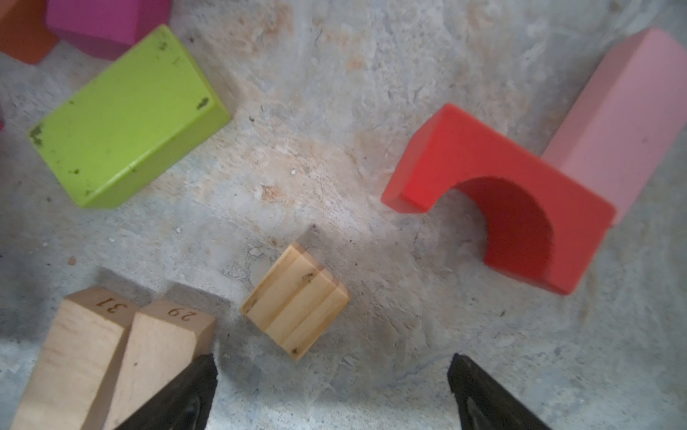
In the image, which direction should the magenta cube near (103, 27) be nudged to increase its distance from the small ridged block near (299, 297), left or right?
left

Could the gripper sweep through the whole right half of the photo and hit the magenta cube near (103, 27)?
no

